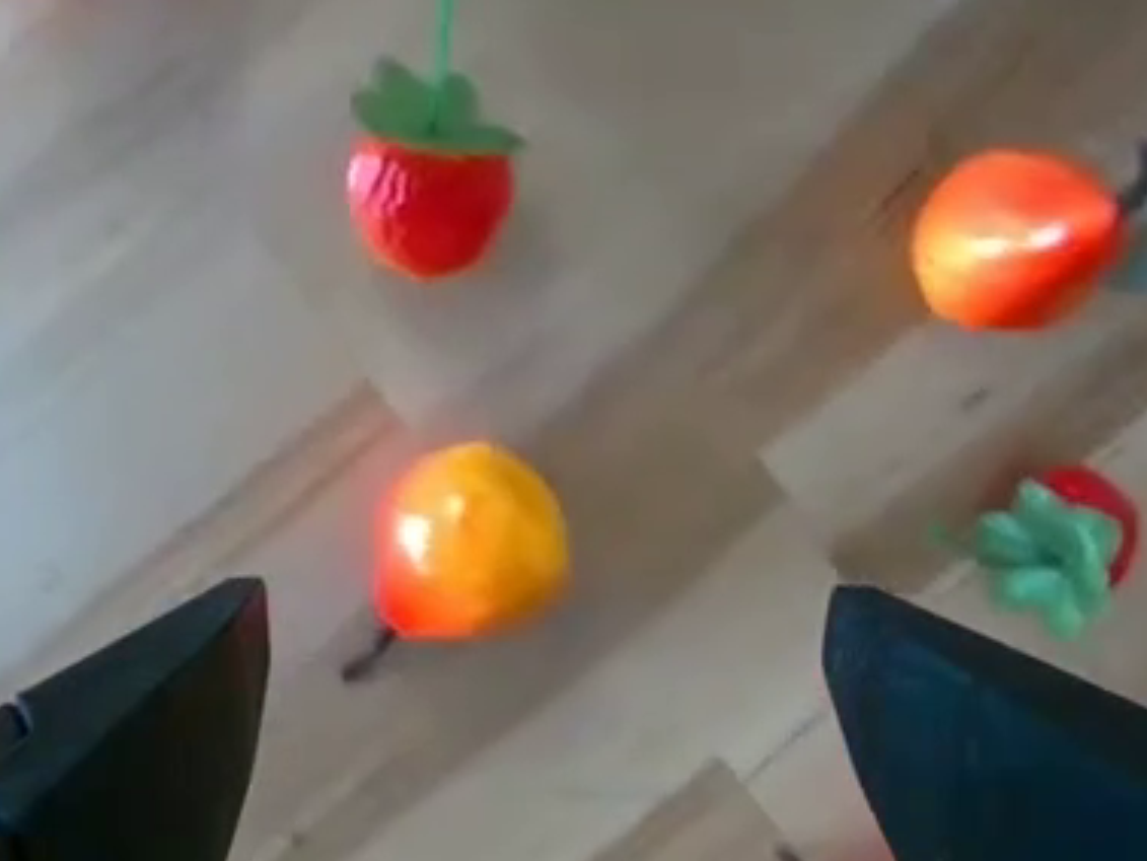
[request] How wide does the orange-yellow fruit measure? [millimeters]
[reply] It measures about 30 millimetres.
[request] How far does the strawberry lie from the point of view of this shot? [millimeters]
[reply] Estimated at 151 millimetres.
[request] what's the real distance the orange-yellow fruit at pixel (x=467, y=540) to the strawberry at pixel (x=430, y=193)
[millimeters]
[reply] roughly 53 millimetres
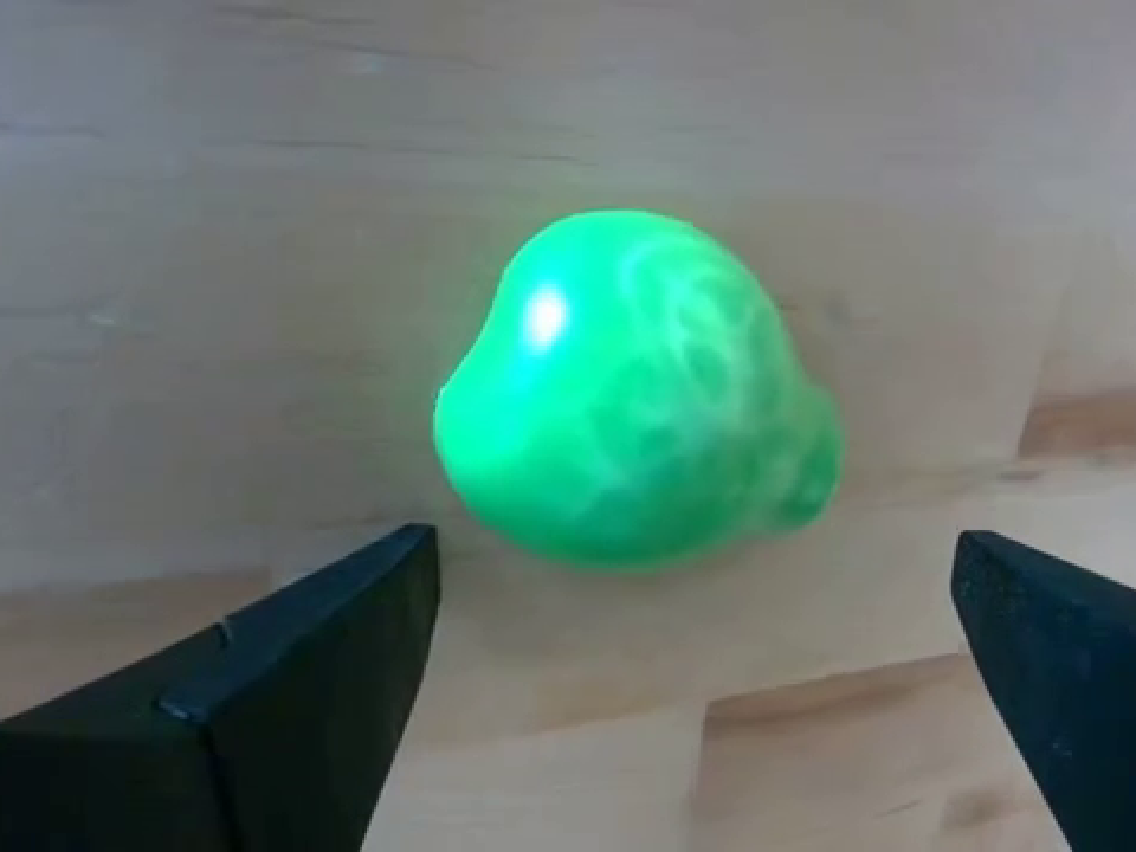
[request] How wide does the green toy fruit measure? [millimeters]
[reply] It measures about 44 millimetres.
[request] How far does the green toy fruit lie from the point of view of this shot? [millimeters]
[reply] Estimated at 80 millimetres.
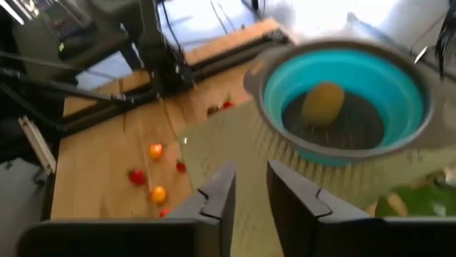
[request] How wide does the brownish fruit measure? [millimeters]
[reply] It measures about 49 millimetres.
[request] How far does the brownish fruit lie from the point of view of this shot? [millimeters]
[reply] Estimated at 308 millimetres.
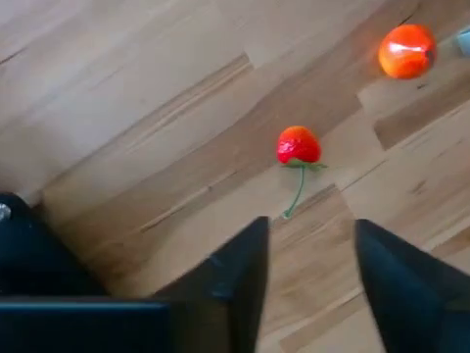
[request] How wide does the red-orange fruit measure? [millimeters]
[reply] It measures about 32 millimetres.
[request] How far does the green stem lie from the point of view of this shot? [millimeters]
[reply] Estimated at 210 millimetres.
